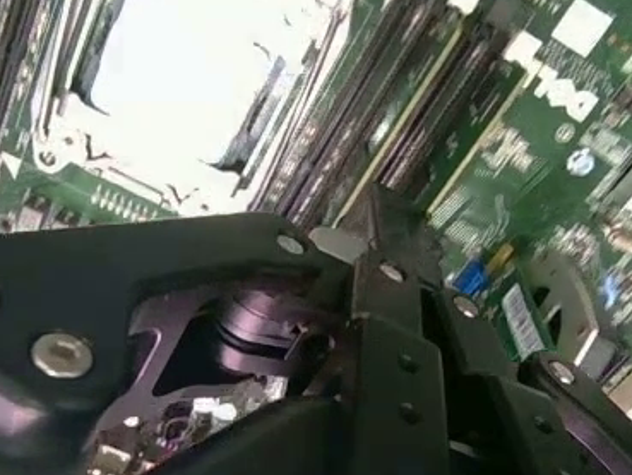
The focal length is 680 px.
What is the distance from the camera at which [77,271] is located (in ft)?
0.287

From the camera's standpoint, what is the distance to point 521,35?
17.6cm

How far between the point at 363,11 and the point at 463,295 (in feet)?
0.315

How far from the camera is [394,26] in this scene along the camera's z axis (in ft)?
0.635

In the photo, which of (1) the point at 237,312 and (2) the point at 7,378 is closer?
(2) the point at 7,378

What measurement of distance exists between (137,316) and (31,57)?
0.145 metres

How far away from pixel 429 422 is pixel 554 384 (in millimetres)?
44

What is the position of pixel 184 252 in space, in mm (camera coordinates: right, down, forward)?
(-19, 2, 102)

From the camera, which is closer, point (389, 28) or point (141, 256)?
point (141, 256)

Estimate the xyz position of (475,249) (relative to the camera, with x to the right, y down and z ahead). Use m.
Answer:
(0.054, 0.004, 0.230)

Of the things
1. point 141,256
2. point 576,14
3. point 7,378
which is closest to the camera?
point 7,378

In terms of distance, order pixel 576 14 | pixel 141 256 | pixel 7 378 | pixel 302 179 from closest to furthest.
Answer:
1. pixel 7 378
2. pixel 141 256
3. pixel 576 14
4. pixel 302 179

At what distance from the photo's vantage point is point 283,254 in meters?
0.116

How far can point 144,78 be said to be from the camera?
0.200 metres

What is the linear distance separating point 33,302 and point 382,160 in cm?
14.8

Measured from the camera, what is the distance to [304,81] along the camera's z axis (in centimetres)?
20.1

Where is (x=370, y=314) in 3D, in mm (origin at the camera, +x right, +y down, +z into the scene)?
(9, 12, 108)

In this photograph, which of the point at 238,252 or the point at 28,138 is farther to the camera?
the point at 28,138

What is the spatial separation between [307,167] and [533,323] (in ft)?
0.276

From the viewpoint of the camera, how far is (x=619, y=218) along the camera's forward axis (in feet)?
0.722

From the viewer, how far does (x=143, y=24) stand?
19.3 cm

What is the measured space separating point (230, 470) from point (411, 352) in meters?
0.036

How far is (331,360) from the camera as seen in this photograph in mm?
104
